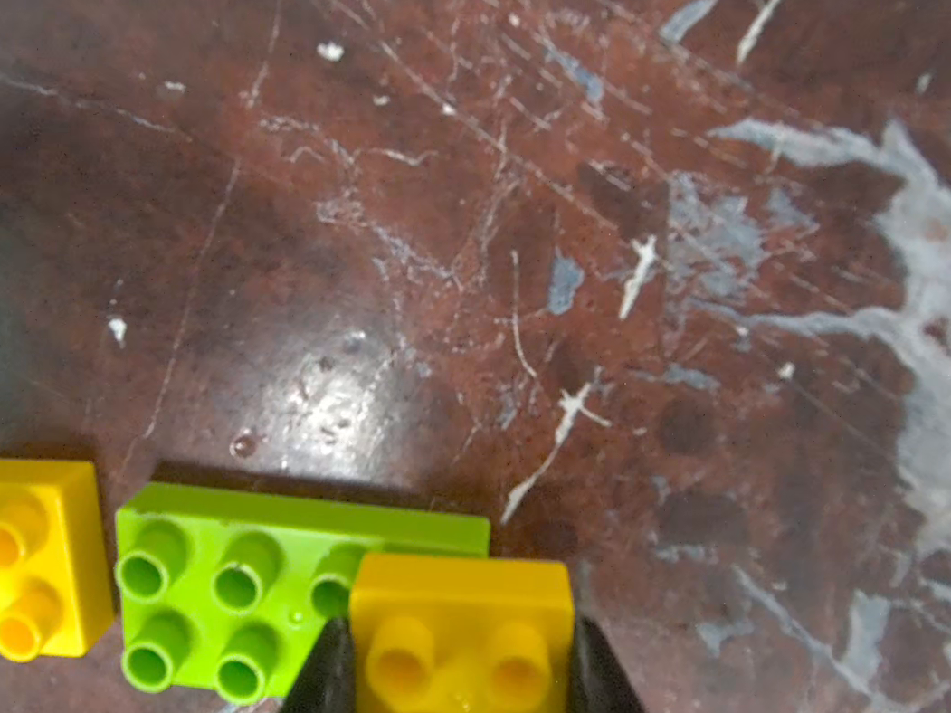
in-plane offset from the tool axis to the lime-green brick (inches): 1.5 left; 0.1 up
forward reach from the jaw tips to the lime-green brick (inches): 0.4
